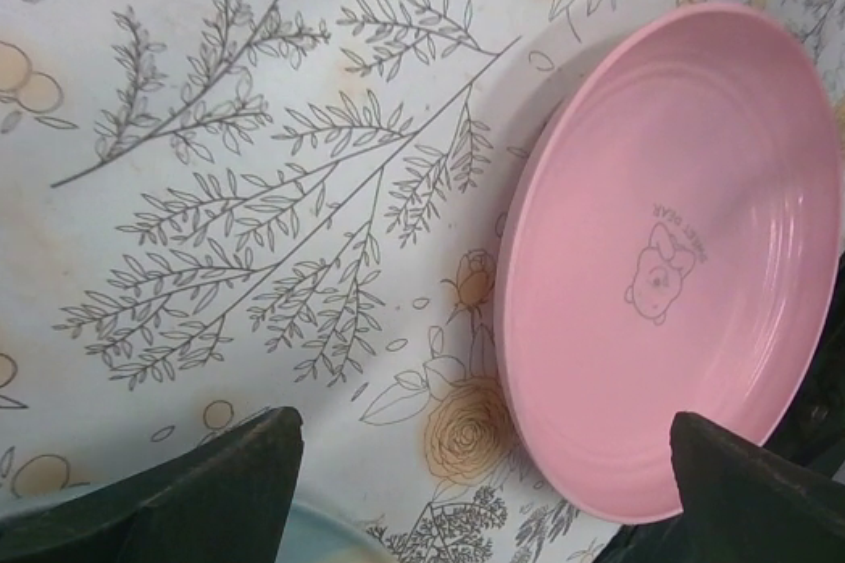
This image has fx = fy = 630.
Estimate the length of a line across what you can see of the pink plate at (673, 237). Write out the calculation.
Physical size ≈ 18.9 cm
Opposite edges: (617, 519), (720, 3)
Size in the image = sqrt((720 - 617)^2 + (519 - 3)^2) = 526 px
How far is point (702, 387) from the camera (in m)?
0.29
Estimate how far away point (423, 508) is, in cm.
22.7
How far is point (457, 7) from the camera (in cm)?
18.7
